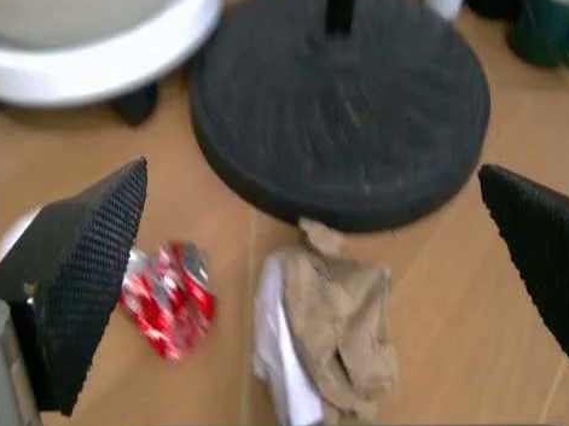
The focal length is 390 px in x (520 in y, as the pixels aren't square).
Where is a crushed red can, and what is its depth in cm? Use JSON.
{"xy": [169, 298], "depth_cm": 37.6}
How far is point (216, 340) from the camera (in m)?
0.377
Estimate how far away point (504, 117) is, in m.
0.544
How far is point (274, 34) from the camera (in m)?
0.548
